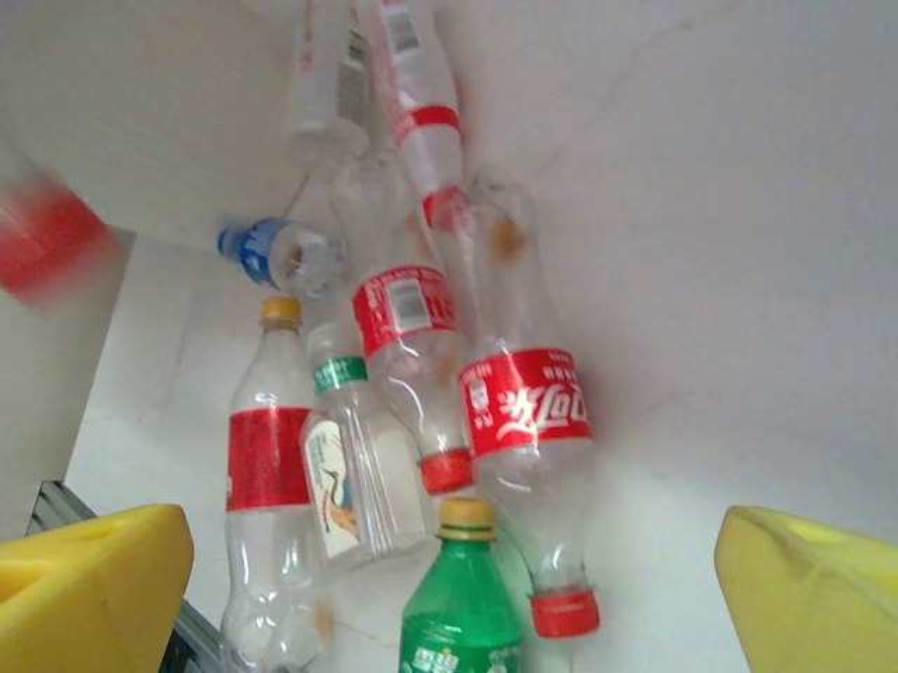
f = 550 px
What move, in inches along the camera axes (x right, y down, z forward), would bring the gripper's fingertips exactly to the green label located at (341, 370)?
-2.7, -0.5, 10.3
